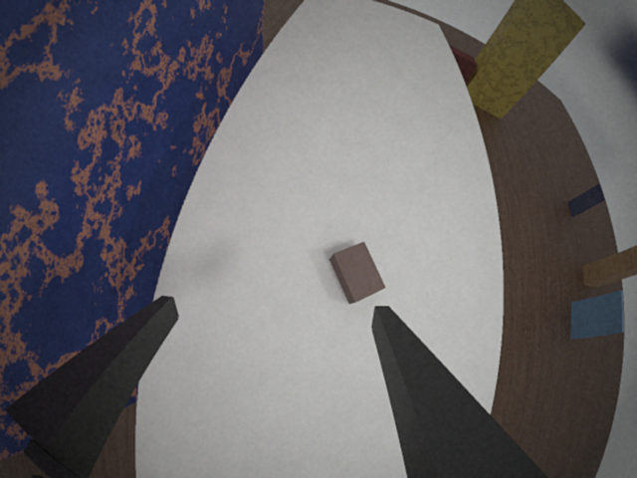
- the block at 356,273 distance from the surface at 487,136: 2222 millimetres
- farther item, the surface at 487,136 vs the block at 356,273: the surface at 487,136
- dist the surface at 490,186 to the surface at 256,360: 561 millimetres
